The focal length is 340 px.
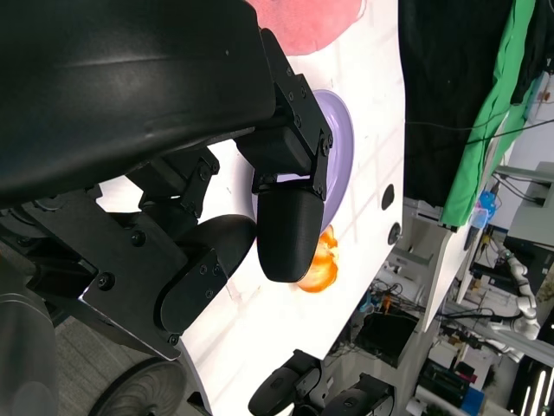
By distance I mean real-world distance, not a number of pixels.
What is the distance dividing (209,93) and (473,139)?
995 millimetres

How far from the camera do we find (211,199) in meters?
0.33

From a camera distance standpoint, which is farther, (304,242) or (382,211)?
(382,211)

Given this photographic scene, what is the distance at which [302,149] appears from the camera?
130mm

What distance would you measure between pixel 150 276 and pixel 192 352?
325 mm

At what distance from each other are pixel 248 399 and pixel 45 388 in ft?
0.90

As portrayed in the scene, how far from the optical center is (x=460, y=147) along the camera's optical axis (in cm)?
92.9

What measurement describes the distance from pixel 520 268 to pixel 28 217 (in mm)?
2697

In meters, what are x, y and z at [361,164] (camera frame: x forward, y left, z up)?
(0.577, -0.134, 0.074)

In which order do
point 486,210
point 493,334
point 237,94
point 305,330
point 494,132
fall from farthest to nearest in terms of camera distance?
point 493,334 > point 486,210 > point 494,132 > point 305,330 > point 237,94

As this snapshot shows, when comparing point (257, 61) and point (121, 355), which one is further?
point (121, 355)

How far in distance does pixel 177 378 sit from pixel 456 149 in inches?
50.48

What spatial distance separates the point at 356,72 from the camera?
476mm

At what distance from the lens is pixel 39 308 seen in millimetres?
402

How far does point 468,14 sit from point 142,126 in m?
0.91

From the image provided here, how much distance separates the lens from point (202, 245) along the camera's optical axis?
113 mm

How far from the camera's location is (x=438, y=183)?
1022mm

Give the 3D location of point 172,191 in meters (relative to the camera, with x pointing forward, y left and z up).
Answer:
(0.126, 0.040, 0.006)

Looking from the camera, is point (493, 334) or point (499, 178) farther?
point (493, 334)

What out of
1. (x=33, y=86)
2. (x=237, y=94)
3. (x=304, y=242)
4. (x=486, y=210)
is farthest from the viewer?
(x=486, y=210)

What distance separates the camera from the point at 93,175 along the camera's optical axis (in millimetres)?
62

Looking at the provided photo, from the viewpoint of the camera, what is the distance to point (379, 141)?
610mm

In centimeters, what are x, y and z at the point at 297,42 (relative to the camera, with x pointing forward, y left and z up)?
(26.9, -1.2, 13.0)
